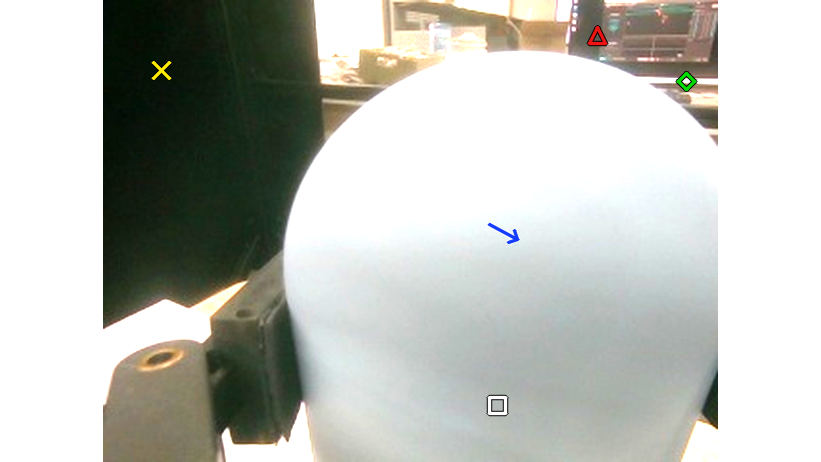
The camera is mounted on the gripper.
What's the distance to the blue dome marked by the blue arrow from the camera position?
5.9cm, roughly.

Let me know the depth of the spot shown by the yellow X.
I'd say 108.4cm.

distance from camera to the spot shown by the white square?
About 6.5cm.

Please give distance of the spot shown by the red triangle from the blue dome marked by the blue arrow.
Around 174.0cm.

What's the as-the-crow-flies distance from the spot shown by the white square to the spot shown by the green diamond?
174.3cm

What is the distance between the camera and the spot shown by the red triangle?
I'd estimate 148.5cm.

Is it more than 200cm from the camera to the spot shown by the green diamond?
no

